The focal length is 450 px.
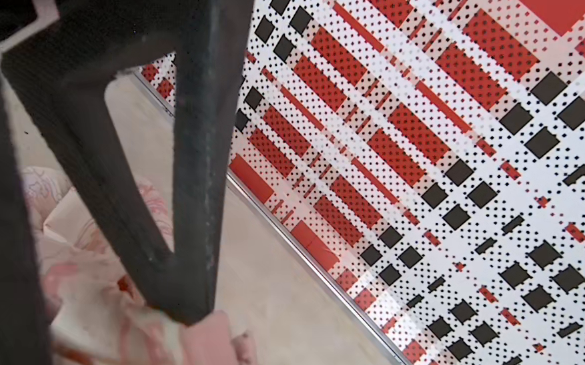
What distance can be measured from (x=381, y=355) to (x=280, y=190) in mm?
221

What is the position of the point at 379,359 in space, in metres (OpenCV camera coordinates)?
(0.091, 0.177, 0.472)

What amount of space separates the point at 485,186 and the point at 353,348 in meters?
0.203

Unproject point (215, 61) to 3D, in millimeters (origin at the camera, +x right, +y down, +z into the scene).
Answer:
(-17, -24, 98)

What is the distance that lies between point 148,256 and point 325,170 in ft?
1.445

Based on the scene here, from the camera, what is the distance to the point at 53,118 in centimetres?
11.3

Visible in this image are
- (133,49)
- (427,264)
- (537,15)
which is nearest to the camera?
(133,49)

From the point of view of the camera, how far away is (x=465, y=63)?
0.456 m

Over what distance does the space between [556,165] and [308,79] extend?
25.9 cm

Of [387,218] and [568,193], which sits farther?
[387,218]

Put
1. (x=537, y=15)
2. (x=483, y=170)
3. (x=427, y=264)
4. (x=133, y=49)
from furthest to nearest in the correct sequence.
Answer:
1. (x=427, y=264)
2. (x=483, y=170)
3. (x=537, y=15)
4. (x=133, y=49)

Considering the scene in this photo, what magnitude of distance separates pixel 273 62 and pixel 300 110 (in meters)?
0.060

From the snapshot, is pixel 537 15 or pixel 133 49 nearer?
pixel 133 49

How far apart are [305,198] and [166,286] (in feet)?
1.496

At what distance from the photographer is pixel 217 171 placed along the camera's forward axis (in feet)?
0.339

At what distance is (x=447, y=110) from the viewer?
473 mm

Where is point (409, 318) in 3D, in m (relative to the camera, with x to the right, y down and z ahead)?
(0.139, 0.155, 0.543)

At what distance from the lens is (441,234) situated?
50.5cm

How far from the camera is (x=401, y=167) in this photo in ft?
1.663

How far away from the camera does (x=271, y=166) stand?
0.575 metres

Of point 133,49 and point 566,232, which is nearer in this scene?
point 133,49

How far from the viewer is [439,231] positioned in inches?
19.88

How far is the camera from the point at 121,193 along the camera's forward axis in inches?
4.50
